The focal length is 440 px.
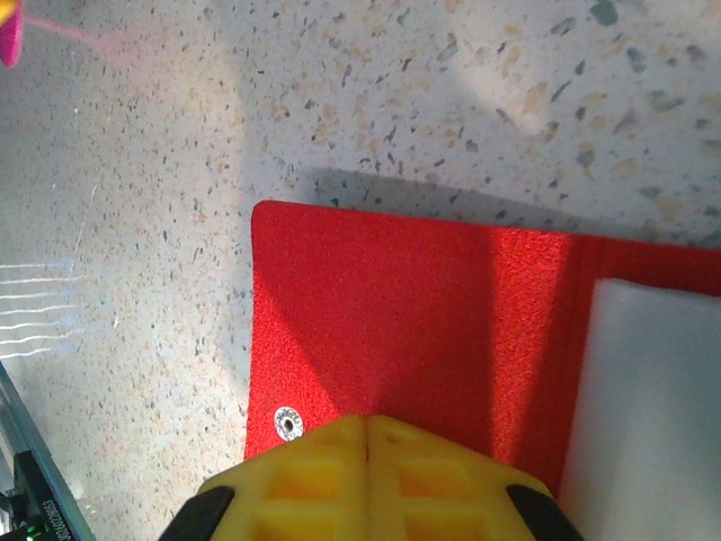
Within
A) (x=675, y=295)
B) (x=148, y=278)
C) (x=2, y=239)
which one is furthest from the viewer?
(x=2, y=239)

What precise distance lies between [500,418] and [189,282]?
0.123 metres

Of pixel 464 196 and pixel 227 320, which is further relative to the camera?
pixel 227 320

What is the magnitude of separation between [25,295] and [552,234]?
0.404 meters

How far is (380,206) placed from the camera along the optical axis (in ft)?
0.321

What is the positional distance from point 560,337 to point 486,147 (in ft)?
0.119

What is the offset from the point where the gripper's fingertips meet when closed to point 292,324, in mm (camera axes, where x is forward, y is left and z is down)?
(11, 18, -23)

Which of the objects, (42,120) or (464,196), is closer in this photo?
(464,196)

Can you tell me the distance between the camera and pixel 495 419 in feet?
0.244

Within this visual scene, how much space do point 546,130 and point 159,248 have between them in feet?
0.496

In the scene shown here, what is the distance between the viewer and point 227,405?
5.77 inches

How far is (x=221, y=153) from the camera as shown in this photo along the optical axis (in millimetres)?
140

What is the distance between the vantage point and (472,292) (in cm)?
7.5

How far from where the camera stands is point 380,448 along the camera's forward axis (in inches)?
2.95

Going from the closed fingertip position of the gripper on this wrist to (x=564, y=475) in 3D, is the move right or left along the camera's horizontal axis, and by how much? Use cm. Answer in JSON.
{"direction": "right", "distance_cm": 3.0}

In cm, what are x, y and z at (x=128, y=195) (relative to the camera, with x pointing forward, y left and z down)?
(19.2, 10.2, -3.5)

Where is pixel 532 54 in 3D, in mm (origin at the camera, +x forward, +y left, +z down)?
(74, -29, -37)

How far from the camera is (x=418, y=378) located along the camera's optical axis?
0.274 ft

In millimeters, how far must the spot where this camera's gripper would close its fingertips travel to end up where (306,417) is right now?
20

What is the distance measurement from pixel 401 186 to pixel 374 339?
33 millimetres

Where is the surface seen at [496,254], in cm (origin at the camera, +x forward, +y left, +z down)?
(7.2, -2.2, -0.3)

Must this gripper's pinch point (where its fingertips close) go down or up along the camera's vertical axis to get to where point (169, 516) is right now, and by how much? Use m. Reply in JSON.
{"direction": "down", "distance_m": 0.067}

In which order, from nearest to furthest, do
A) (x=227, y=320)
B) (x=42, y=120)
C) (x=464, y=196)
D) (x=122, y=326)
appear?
(x=464, y=196), (x=227, y=320), (x=122, y=326), (x=42, y=120)

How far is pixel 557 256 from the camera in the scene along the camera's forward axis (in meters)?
0.066

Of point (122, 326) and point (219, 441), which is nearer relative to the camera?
point (219, 441)

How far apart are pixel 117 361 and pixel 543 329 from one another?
21.0cm

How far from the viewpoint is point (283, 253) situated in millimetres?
104
